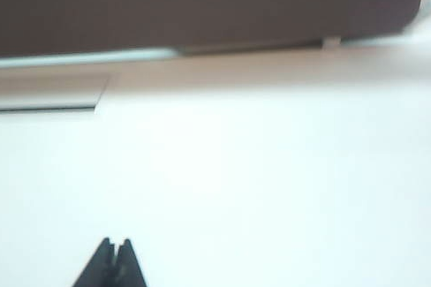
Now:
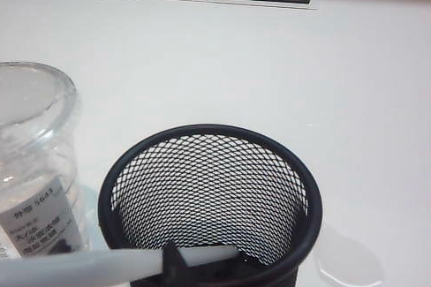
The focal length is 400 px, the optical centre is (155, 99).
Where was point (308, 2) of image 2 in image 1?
[94, 106]
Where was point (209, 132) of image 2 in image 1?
out of view
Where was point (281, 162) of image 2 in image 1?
out of view
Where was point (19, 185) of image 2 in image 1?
out of view
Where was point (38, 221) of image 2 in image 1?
out of view
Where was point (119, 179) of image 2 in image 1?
out of view
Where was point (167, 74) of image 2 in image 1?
out of view
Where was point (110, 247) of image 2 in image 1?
out of view
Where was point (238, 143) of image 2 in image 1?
out of view
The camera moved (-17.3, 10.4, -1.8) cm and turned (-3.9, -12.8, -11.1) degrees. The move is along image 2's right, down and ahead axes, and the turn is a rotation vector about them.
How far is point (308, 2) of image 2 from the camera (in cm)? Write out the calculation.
Match in image 1: (94, 106)
Lens distortion: small
Without the rotation = (94, 106) rotated by (3.9, 12.8, 11.1) degrees = (186, 76)
Parallax in x = 186 - 308 = -122 px
Pixels from centre = 186 - 155 = 31 px
Depth = (focal length * move right - pixels from centre * move ahead) / parallax = (400 * (-17.3) - 31 * (-1.8)) / (-122) = (-6920 - (-55.8)) / (-122) = -6864.2 / (-122) = 56.3 cm
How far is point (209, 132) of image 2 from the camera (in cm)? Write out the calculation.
Match in image 1: out of view, so can't triangulate
Depth by eye ~ 20.4 cm
